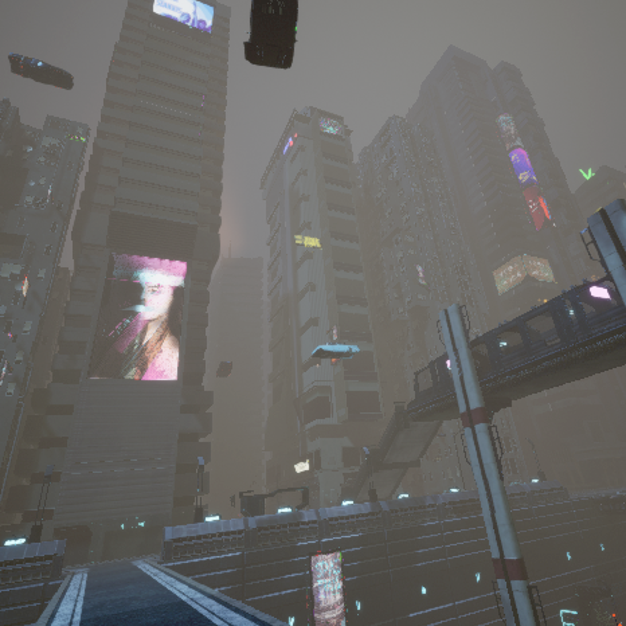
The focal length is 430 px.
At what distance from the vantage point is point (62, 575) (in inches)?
1213

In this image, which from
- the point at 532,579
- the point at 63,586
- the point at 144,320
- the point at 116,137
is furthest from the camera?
the point at 144,320

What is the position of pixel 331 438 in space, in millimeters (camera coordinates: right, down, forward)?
(2809, 16710, 60561)

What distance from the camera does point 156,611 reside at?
1346cm

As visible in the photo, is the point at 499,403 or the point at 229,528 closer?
the point at 499,403

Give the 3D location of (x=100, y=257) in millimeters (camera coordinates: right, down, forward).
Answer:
(-24711, -6889, 52454)

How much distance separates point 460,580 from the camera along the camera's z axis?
129 feet

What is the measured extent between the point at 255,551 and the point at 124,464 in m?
16.3

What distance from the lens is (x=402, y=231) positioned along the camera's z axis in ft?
252

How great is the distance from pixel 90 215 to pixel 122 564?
38.4 metres

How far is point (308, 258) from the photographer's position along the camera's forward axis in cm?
7136

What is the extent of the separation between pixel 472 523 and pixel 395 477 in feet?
30.0

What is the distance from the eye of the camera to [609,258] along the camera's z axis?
21917 millimetres

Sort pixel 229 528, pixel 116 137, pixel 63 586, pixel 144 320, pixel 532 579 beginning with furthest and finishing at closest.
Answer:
1. pixel 144 320
2. pixel 116 137
3. pixel 532 579
4. pixel 229 528
5. pixel 63 586

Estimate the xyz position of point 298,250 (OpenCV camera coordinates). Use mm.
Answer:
(-2157, -11255, 74843)

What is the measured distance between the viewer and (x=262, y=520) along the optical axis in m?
35.8

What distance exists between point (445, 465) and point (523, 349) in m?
45.5

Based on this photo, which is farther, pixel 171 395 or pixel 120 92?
pixel 120 92

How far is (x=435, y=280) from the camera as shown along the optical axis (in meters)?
73.1

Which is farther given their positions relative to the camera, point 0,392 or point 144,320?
point 144,320

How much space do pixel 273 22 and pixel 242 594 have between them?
116ft

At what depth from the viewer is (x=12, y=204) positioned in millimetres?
52456

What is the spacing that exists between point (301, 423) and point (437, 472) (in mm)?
23326
